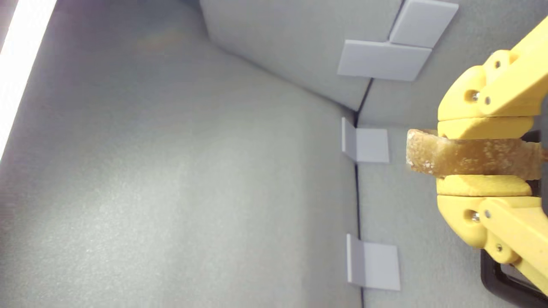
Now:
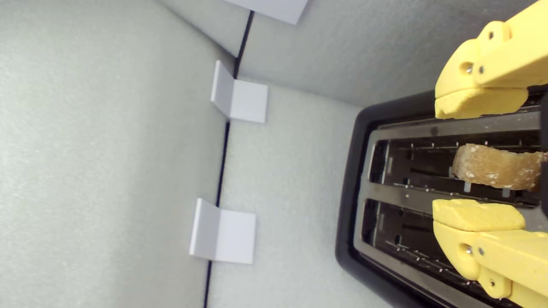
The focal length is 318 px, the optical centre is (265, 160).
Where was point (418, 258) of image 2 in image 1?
out of view
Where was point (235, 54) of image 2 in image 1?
[356, 109]
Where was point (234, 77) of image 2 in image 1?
[355, 126]
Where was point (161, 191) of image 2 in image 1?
[321, 231]
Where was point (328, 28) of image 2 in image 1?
[443, 77]
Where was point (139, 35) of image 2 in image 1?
[290, 114]
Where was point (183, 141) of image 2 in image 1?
[328, 189]
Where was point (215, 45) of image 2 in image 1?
[339, 105]
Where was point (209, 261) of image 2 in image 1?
[361, 288]
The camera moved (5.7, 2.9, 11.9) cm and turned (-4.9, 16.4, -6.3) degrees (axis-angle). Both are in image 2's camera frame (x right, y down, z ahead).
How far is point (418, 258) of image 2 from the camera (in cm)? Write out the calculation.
Same point in image 1: out of view, so can't triangulate
Estimated depth ≈ 31.7 cm
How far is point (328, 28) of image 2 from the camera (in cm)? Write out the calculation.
Same point in image 1: (443, 77)
Lens distortion: small
Without the rotation = (443, 77) rotated by (4.9, -16.4, 6.3) degrees = (348, 72)
Parallax in y = 72 - 28 = 44 px
Pixels from centre = 72 - 160 = -88 px
Depth = (focal length × move down - pixels from centre × move ahead) / parallax = (318 × 2.9 - (-88) × 11.9) / 44 = (922.2 - (-1047.2)) / 44 = 1969.4 / 44 = 44.8 cm
